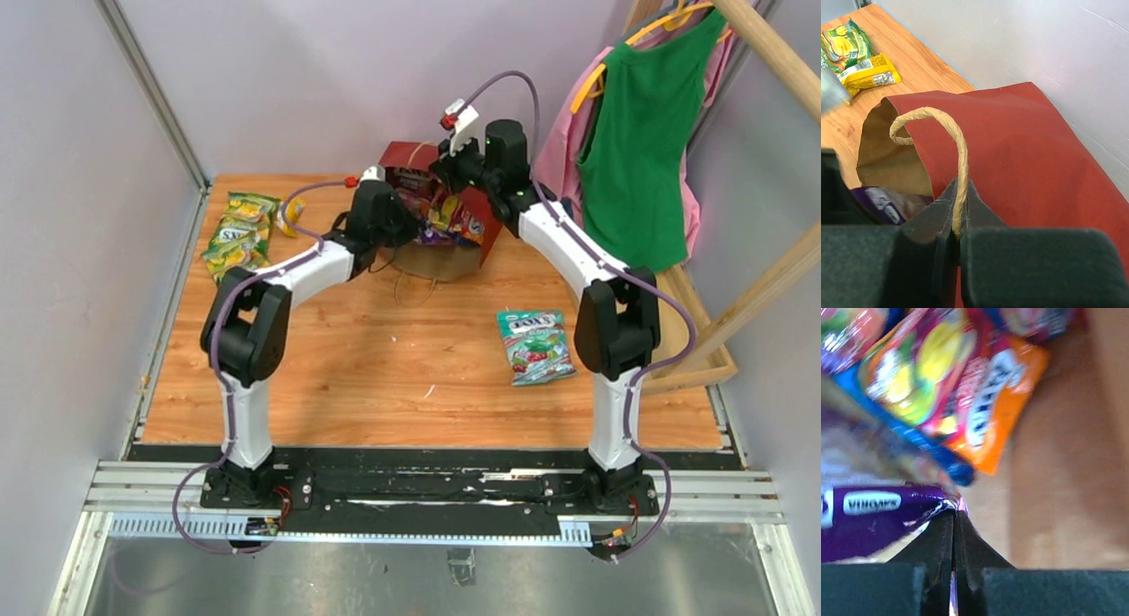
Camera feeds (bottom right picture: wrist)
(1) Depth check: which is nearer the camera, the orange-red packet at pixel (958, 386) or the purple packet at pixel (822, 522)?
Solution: purple packet
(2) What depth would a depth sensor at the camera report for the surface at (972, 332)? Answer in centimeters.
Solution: 25.9
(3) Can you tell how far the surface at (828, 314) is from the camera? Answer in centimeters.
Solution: 20.0
